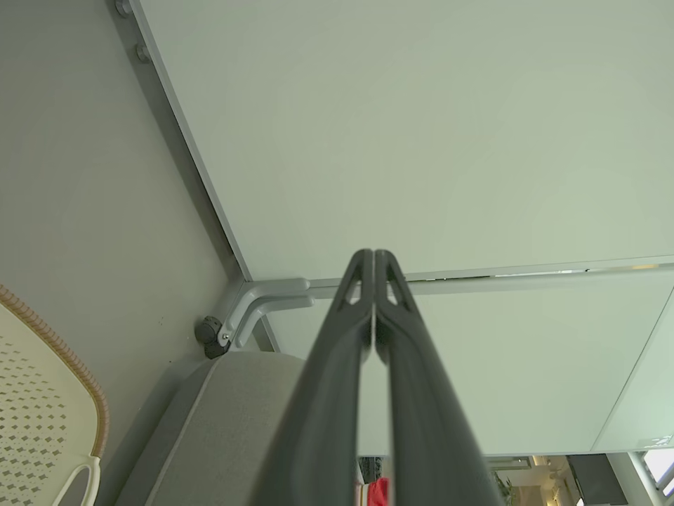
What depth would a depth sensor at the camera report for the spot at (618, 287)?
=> 0.842 metres.
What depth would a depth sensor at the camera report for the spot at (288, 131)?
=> 0.711 metres.
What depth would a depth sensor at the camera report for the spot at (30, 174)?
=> 0.501 metres.
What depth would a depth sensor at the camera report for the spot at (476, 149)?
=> 0.678 metres.
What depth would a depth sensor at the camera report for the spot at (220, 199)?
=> 0.830 metres.
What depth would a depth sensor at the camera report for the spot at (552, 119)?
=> 0.618 metres.
